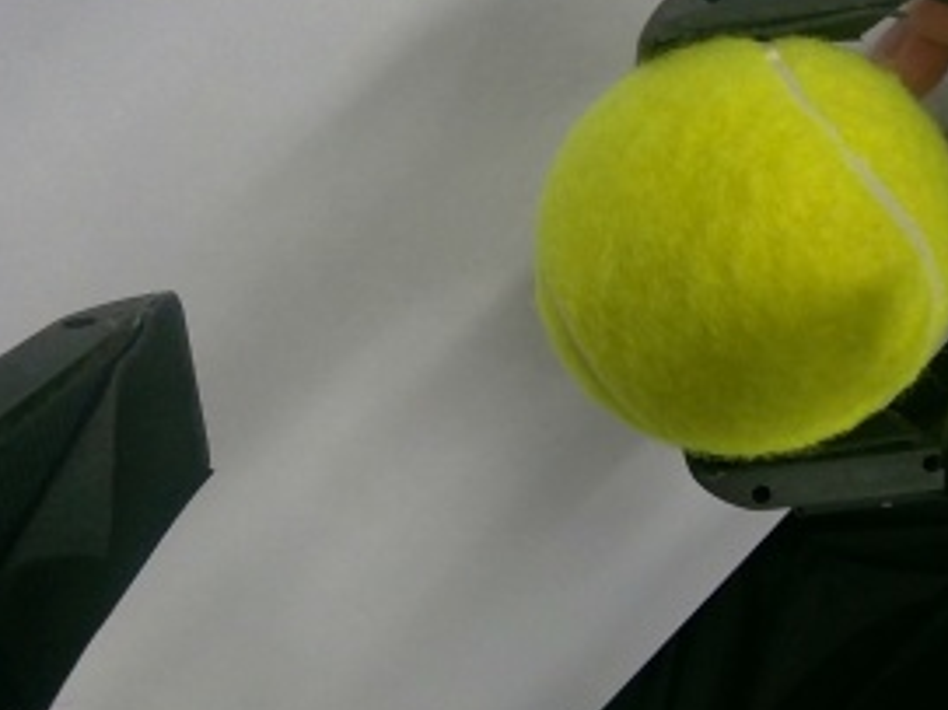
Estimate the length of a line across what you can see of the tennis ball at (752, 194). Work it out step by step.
Actual size ≈ 6.1 cm
Edge pixels: (752, 43), (752, 456)
Size in pixels = 456 - 43 = 413 px
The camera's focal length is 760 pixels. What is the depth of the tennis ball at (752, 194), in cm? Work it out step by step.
Depth = focal length × actual size / size in pixels = 760 × 6.1 / 413 = 11.2 cm
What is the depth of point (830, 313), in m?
0.104
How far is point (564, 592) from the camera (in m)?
0.213
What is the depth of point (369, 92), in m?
0.170
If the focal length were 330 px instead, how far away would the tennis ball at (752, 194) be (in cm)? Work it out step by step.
Depth = focal length × actual size / size in pixels = 330 × 6.1 / 413 = 4.9 cm
